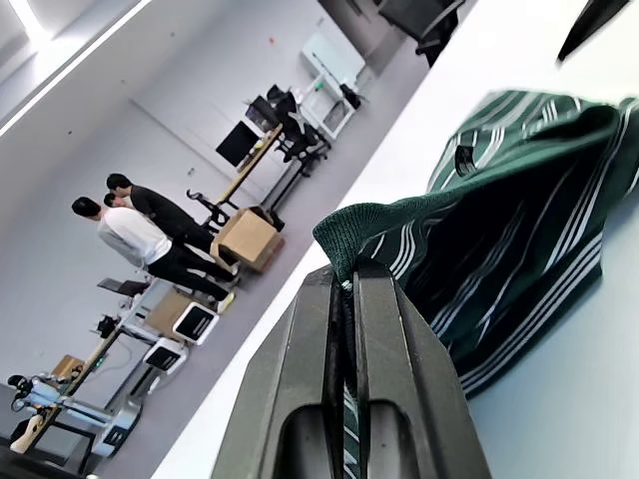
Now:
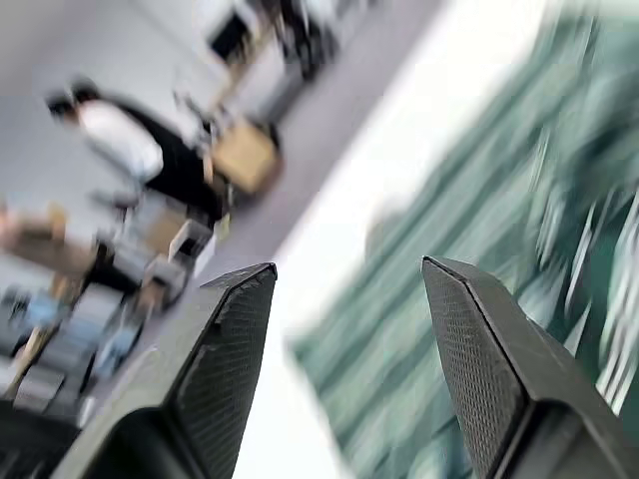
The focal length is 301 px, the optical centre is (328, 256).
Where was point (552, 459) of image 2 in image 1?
on the gripper
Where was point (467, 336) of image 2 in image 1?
on the gripper
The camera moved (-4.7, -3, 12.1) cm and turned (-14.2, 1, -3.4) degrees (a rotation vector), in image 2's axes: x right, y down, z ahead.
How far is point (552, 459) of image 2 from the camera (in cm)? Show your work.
Same point in image 1: it moves with the camera, so can't triangulate
Depth ≈ 5.2 cm
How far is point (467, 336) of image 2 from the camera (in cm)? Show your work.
Same point in image 1: it moves with the camera, so can't triangulate
Depth ≈ 7.1 cm
